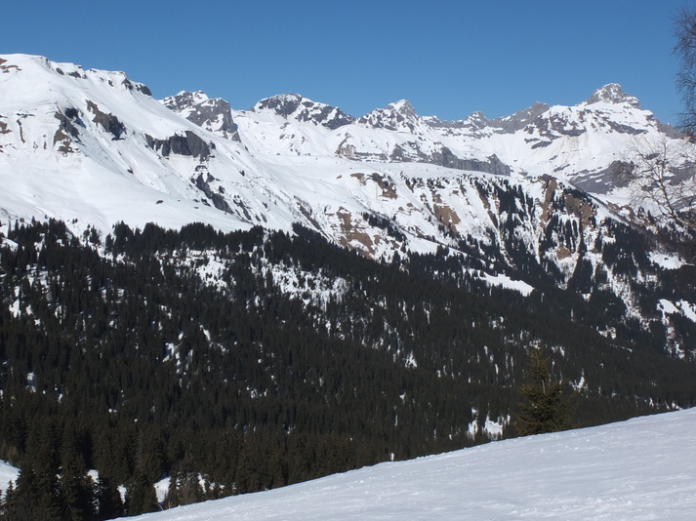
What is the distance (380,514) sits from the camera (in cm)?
990

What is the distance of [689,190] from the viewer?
1699 centimetres

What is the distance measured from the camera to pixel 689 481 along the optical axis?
909 cm

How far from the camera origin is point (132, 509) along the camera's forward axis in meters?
61.3

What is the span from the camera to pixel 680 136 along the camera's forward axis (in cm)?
1744

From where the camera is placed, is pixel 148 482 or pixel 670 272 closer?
pixel 670 272

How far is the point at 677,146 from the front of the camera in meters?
16.9

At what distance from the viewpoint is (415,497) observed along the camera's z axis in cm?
1082

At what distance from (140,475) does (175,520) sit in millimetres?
59221

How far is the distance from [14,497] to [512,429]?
37.5 m

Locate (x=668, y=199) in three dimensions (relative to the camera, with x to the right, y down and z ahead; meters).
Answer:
(7.43, -1.48, 17.48)

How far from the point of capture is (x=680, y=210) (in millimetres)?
17480

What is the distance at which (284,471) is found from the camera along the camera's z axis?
72.7 meters

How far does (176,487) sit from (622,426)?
6655 centimetres

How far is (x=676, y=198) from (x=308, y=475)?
2469 inches

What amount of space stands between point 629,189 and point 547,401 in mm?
24186

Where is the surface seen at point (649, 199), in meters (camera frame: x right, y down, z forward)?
(6.98, -1.48, 17.38)

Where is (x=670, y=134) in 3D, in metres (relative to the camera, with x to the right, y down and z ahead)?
(8.27, -3.34, 19.23)

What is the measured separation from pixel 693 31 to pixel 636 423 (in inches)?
353
